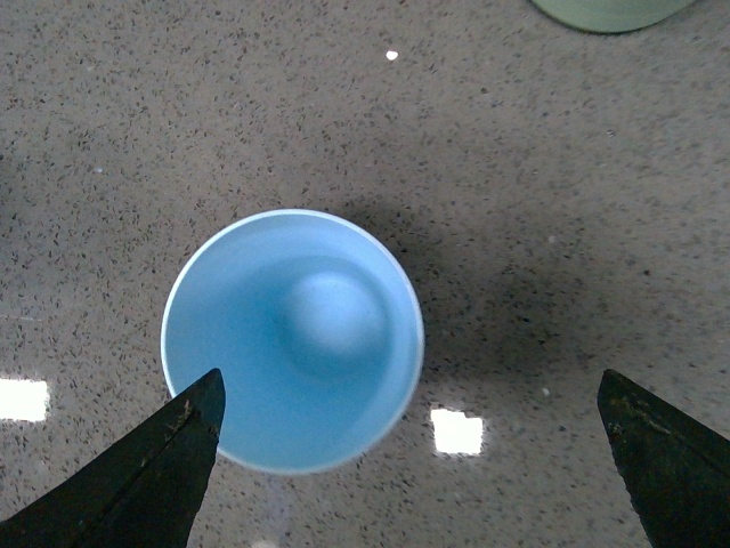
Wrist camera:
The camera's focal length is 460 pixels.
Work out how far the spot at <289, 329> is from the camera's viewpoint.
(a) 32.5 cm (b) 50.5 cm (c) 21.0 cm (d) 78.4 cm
c

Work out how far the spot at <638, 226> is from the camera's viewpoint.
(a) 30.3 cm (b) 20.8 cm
b

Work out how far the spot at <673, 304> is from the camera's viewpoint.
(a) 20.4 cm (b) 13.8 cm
a

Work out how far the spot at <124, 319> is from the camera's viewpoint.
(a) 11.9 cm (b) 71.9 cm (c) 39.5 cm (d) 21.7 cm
d

